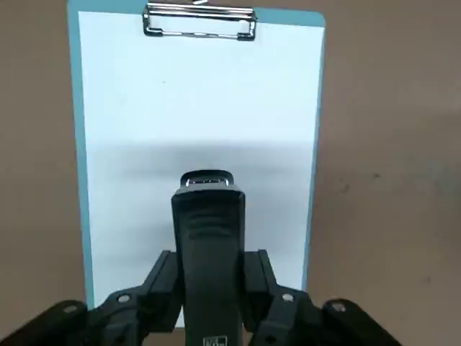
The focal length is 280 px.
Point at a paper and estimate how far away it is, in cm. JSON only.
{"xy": [175, 106], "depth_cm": 24.8}
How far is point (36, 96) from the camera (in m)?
0.238
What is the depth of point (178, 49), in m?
0.240
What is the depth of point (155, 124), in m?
0.249
